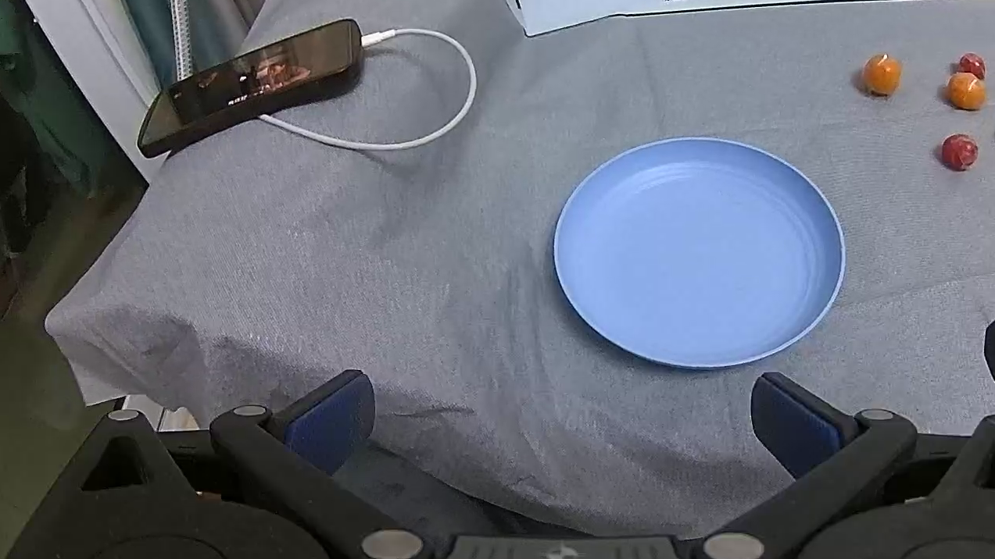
To hold on to the black phone for as long as possible while panning, which way should the camera go, right or left? Answer in JSON.
=> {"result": "left"}
If the gripper is at the image centre, which way, right or left, must it move in the image to reach the black phone? Answer in JSON.
=> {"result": "left"}
